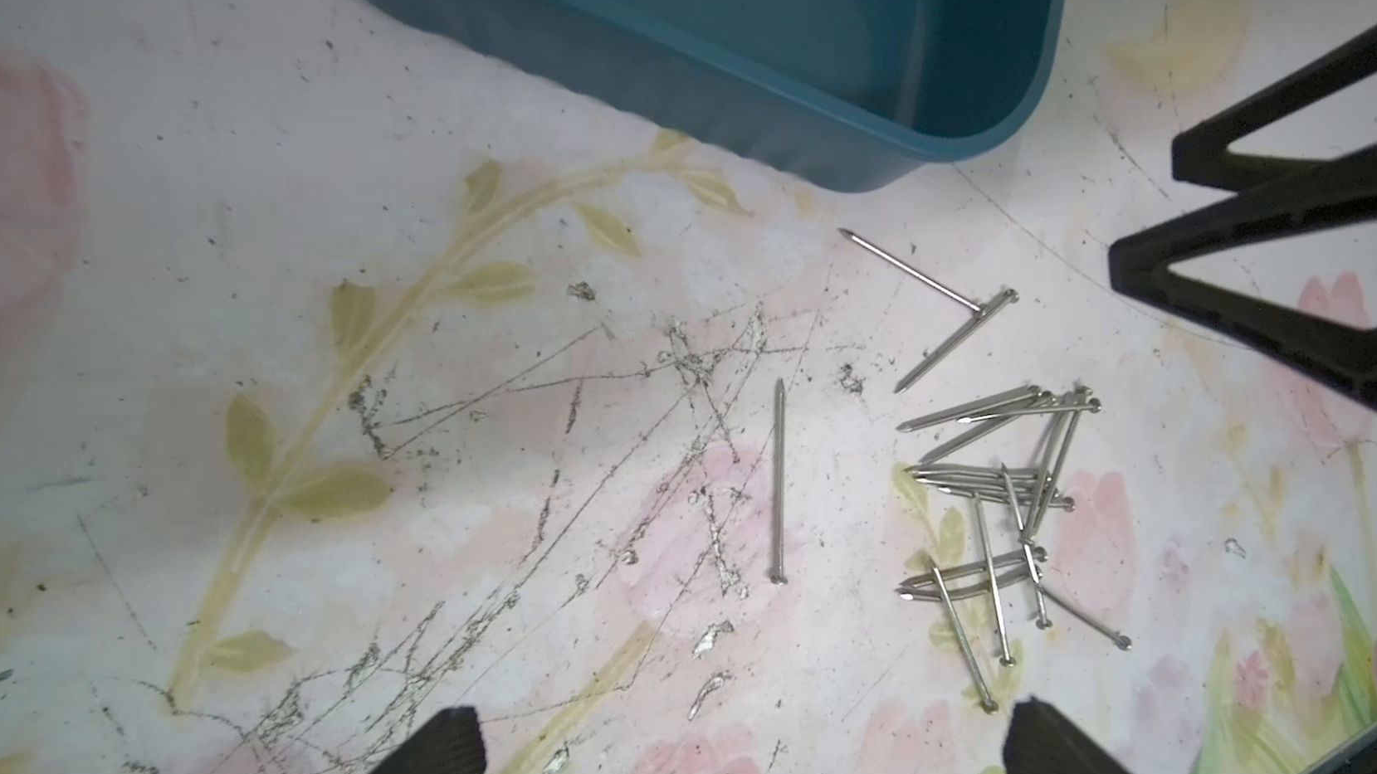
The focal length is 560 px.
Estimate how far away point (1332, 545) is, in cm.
33.4
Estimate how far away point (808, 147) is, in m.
0.184
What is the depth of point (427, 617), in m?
0.183
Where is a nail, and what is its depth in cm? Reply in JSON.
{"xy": [989, 706], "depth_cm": 24.9}
